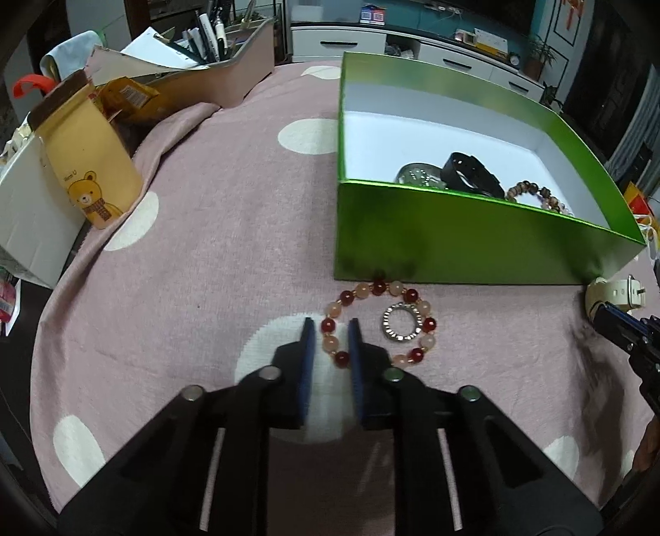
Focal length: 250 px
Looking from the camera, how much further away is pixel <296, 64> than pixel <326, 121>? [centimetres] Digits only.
11
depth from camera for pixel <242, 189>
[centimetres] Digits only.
18
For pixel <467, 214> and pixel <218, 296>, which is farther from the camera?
pixel <218, 296>
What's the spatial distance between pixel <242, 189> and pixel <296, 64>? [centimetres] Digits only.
34
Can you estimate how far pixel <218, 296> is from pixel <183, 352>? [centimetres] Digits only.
4
